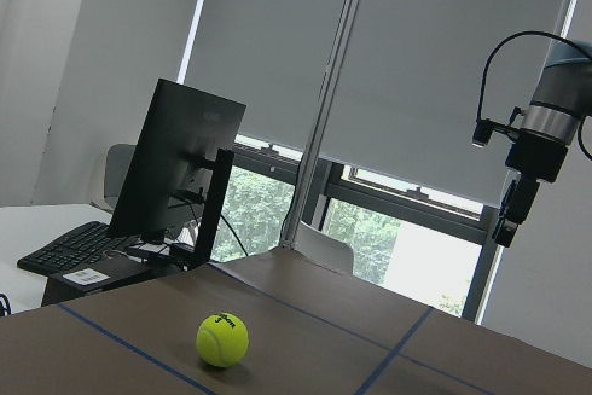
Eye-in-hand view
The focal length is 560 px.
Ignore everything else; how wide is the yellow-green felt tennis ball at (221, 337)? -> around 0.07 m
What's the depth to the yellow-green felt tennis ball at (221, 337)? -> around 0.71 m
